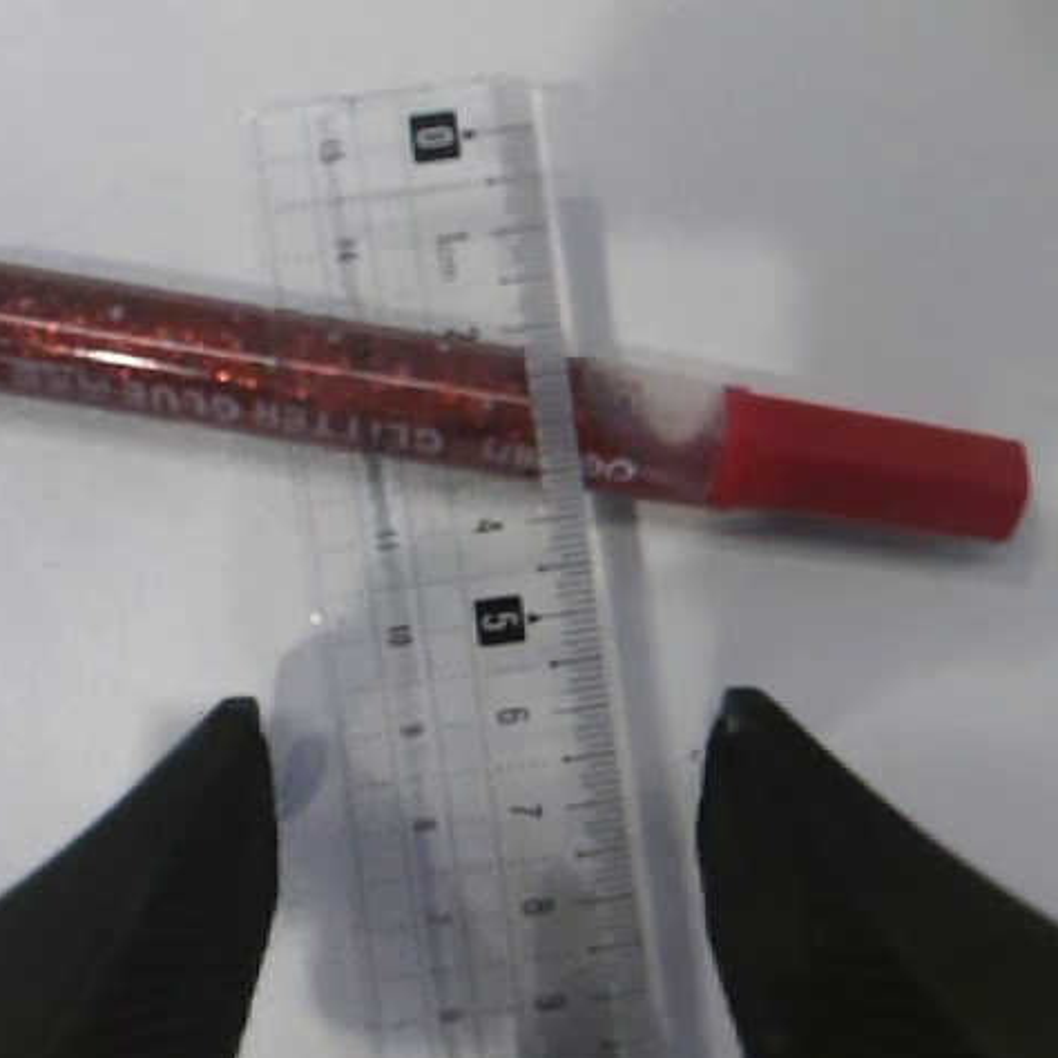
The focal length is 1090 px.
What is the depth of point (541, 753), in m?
0.117
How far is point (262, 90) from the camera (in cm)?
12.7
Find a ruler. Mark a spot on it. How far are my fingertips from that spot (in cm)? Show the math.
Where the fingertips would meet: at (481, 721), depth ~ 12.1 cm
Ruler: at (496, 954), depth ~ 12.0 cm
Ahead = object depth - fingertip depth = 12.0 - 12.1 = -0.1 cm
Right of the fingertips ~ 0.2 cm
Down from the fingertips ~ 2.5 cm
Distance = sqrt(ahead**2 + right**2 + down**2) = sqrt((-0.1)**2 + 0.2**2 + 2.5**2) = 2.5 cm
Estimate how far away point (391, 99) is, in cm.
11.2
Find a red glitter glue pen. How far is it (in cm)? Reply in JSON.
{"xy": [664, 436], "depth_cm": 11.7}
